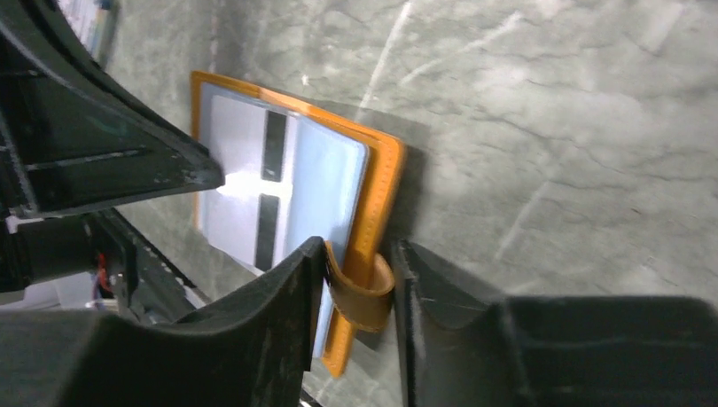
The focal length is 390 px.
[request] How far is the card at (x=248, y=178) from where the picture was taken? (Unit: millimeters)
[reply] 198
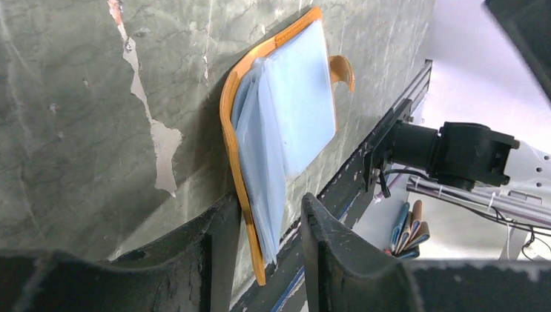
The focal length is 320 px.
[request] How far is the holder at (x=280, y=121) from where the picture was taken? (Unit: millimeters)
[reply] 203
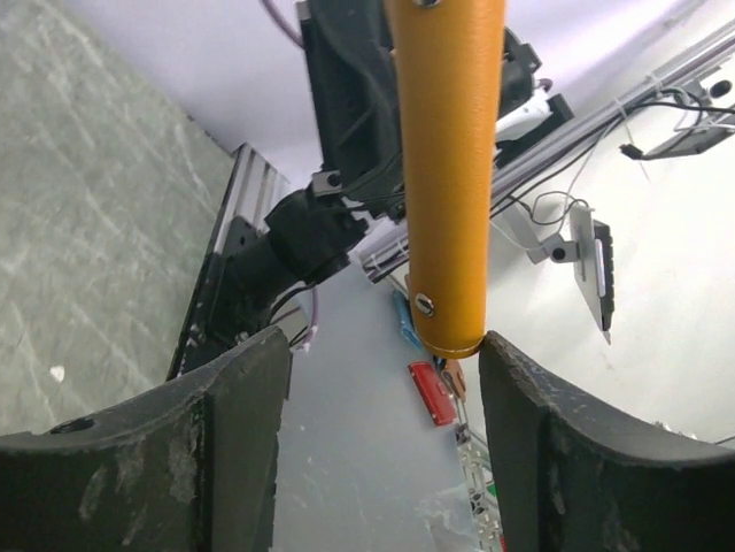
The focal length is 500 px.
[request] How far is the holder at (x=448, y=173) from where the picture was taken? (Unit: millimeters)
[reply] 107
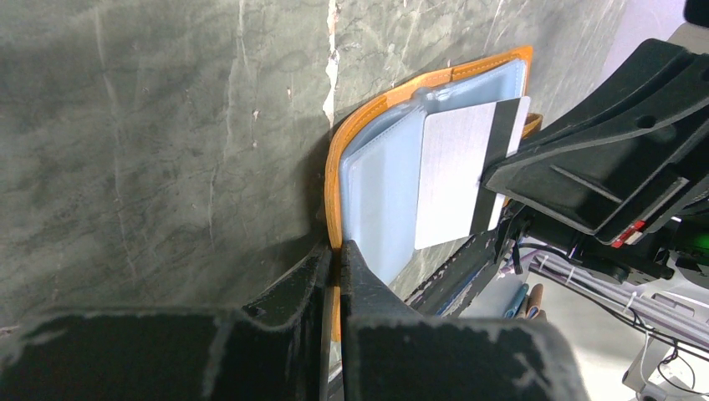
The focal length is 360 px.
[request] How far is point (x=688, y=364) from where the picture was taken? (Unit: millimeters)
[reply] 708
